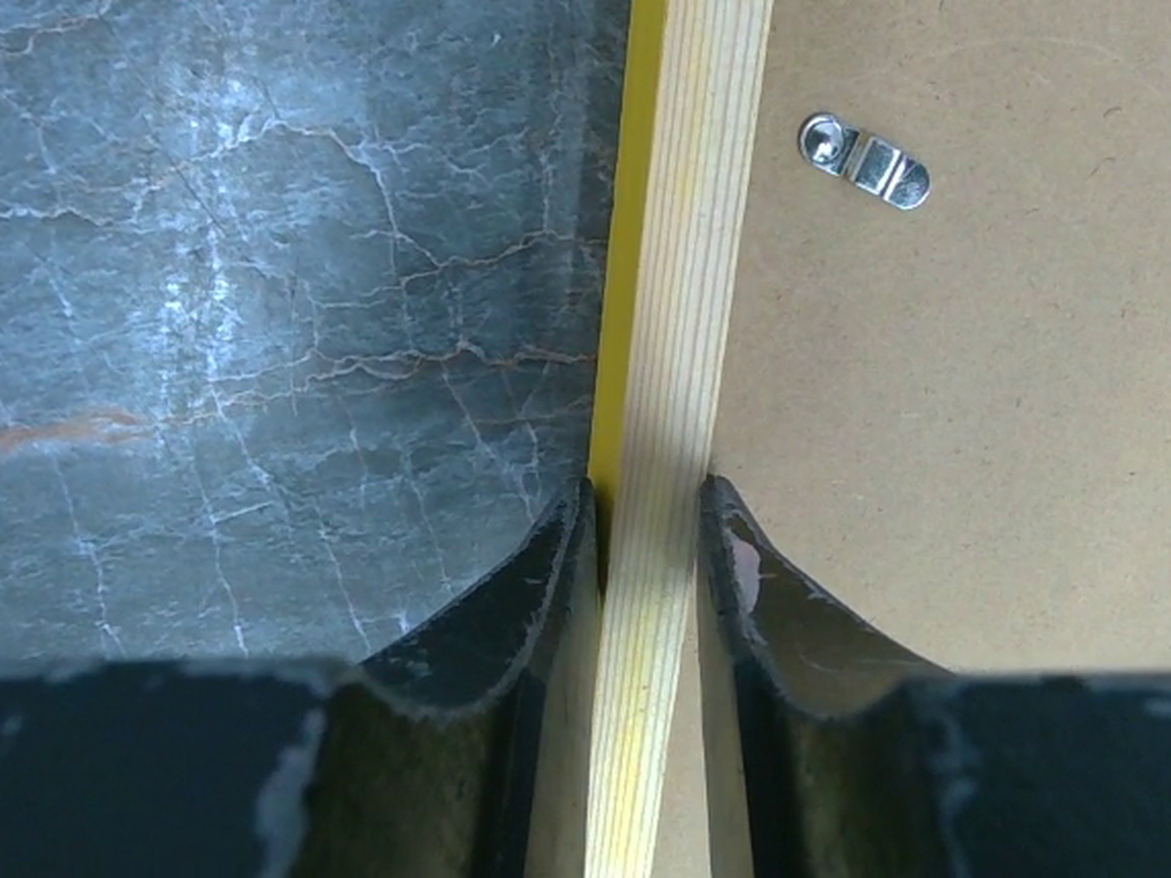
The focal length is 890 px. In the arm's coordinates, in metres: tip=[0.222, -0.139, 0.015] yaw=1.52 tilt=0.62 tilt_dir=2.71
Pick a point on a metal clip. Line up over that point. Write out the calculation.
Metal clip: at (864, 162)
Going straight down, the gripper lands at: (647, 500)
Error right in the picture ≈ 0.037 m
Error up in the picture ≈ 0.055 m
Picture right, in the arm's axes = (cos(yaw), sin(yaw)) = (cos(1.52), sin(1.52)) = (0.051, 0.999)
Picture up, in the arm's axes = (-sin(yaw), cos(yaw)) = (-0.999, 0.051)
Move = error right * picture right + error up * picture up = 0.037 * (0.051, 0.999) + 0.055 * (-0.999, 0.051) = (-0.053, 0.040) m
Target = tip + move = (0.222, -0.139) + (-0.053, 0.040) = (0.169, -0.099) m
Distance to move = sqrt((-0.053)^2 + 0.040^2) = 0.066 m
Lined up before moving (within 0.02 m)? 0.066 >= 0.02, so no
